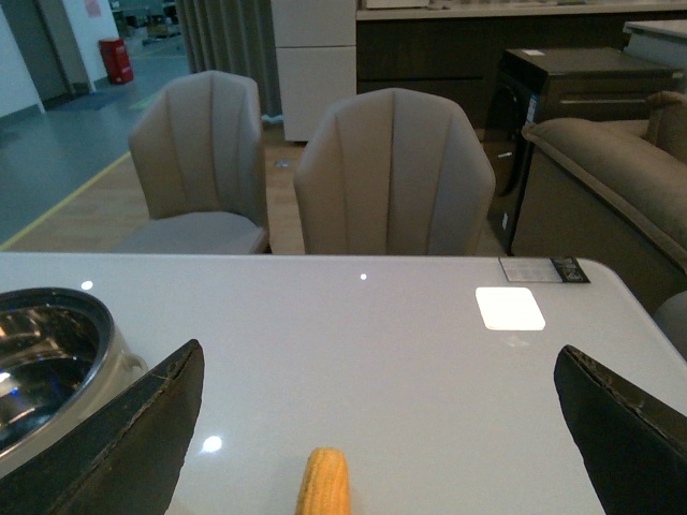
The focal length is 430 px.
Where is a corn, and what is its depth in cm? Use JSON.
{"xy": [323, 496], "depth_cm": 36.2}
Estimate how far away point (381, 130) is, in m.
1.041
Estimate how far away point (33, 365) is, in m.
0.471
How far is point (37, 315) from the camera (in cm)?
46.1
